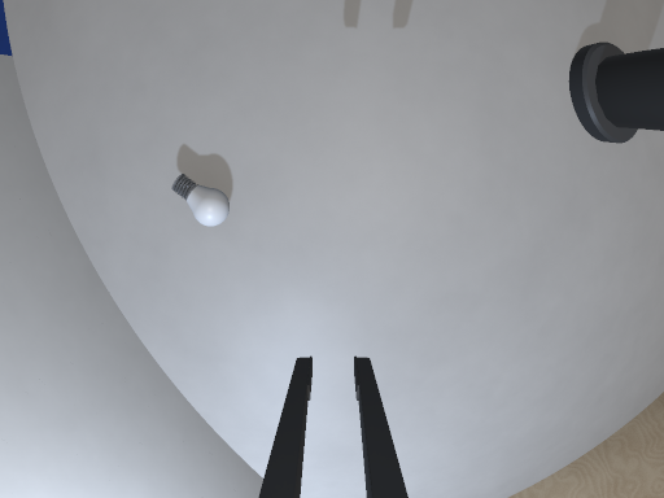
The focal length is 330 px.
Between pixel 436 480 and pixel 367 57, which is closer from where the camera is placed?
pixel 367 57

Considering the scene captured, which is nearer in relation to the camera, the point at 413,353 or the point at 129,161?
the point at 129,161

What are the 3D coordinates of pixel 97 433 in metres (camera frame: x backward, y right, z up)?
(-0.332, -0.327, -0.258)

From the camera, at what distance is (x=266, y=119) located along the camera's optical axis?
0.682 feet

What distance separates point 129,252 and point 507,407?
1.322 ft

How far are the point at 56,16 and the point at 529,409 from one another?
2.046 feet

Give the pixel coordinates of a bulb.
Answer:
(202, 201)

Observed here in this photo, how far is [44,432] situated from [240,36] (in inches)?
18.58

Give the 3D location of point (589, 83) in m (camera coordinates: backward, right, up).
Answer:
(-0.183, 0.203, 0.130)

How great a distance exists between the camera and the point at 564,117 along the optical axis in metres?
0.211

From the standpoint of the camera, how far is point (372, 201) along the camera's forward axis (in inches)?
8.99

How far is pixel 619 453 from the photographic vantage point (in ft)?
1.063

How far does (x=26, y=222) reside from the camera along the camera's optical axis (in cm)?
34.8

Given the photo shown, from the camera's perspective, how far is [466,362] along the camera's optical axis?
0.277 metres

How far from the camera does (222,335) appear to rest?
257mm

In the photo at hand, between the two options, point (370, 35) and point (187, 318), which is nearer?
point (370, 35)

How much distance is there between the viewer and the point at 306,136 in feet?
0.698

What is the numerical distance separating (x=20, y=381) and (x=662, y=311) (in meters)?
0.828
